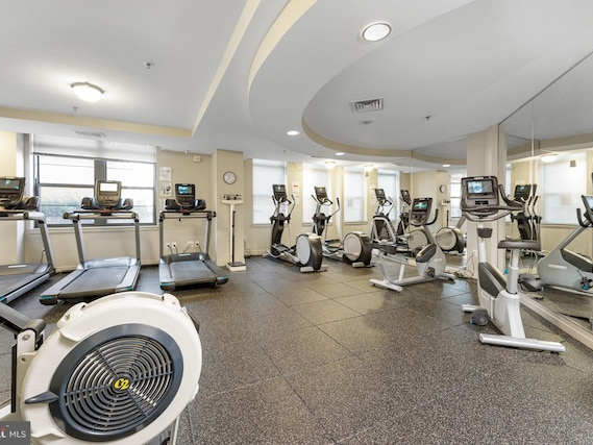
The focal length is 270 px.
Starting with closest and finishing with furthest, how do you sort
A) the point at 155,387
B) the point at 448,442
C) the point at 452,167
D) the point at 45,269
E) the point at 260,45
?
the point at 155,387 < the point at 448,442 < the point at 260,45 < the point at 45,269 < the point at 452,167

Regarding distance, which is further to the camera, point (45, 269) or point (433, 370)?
point (45, 269)

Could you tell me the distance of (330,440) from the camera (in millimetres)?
1407

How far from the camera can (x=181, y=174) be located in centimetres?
588

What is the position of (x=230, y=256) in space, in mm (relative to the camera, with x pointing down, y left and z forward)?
(748, 1441, 5767)

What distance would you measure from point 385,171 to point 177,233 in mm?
6046

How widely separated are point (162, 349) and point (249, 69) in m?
2.52

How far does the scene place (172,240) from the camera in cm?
584

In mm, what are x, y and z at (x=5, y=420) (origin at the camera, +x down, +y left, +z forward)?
(734, 1079, 964)

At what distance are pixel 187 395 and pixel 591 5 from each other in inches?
129

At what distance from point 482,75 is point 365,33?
1663 mm

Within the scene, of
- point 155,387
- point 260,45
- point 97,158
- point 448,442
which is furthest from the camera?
point 97,158

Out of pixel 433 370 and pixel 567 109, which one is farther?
pixel 567 109

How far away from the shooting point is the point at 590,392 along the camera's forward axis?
5.87ft

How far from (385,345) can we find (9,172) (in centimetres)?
635

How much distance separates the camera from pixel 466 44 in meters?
2.25

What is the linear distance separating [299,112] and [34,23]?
8.09 ft

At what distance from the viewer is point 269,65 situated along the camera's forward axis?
7.32 feet

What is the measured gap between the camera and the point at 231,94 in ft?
9.94

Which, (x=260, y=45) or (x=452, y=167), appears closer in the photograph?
(x=260, y=45)

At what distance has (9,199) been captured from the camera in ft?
12.6

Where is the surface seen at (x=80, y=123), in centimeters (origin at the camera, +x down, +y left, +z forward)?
(-154, 337, 407)

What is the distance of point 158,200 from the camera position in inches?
225
